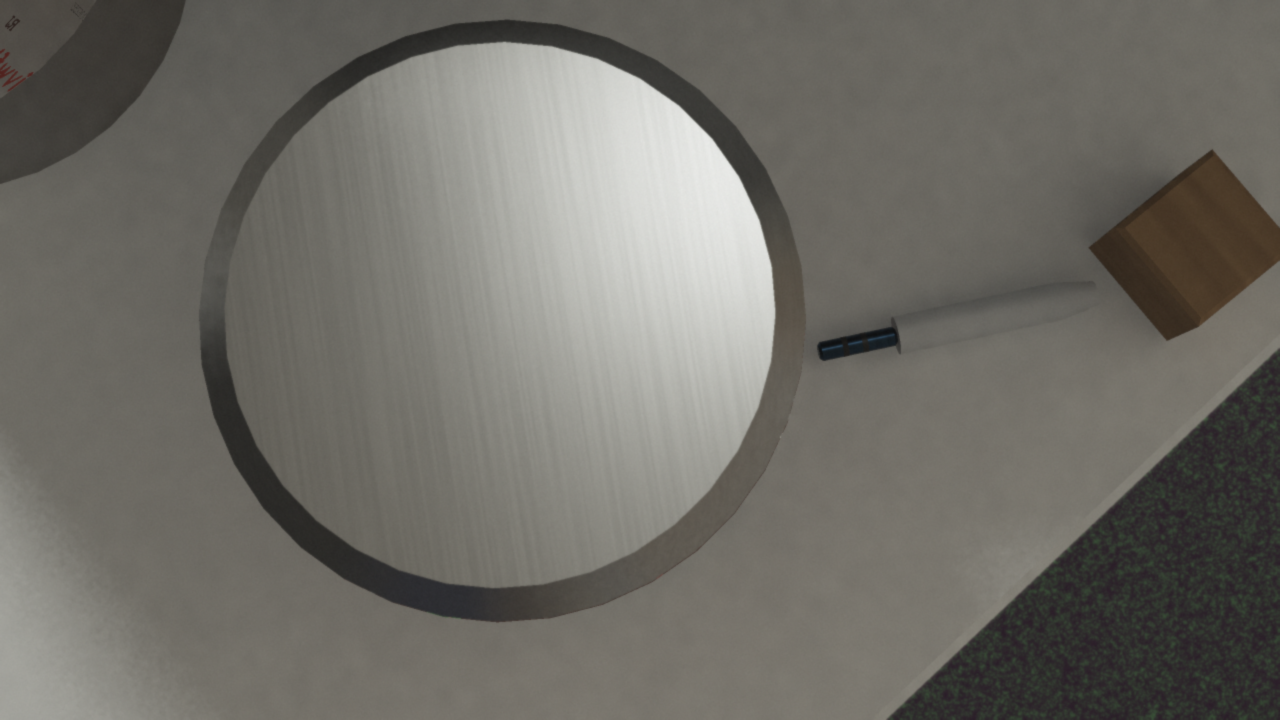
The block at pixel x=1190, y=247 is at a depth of 12.5 in.
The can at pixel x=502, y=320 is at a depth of 9.0 in.
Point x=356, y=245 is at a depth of 9.0 in.
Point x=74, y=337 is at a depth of 13.3 in.
